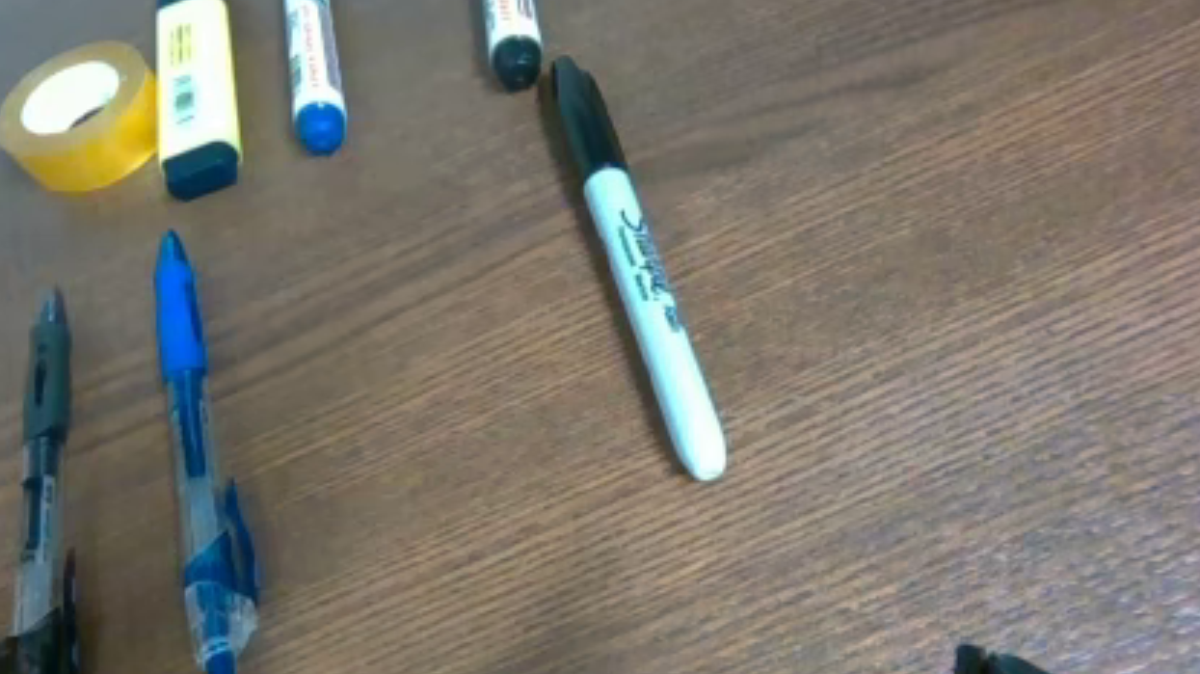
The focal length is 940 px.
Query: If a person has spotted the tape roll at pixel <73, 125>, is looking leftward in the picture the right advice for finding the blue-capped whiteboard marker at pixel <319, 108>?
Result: No.
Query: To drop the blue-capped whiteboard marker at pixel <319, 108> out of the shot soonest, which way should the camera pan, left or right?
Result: Right.
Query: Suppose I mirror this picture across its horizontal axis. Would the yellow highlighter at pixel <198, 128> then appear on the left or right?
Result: Left.
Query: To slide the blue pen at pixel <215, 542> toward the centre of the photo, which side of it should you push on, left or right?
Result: Left.
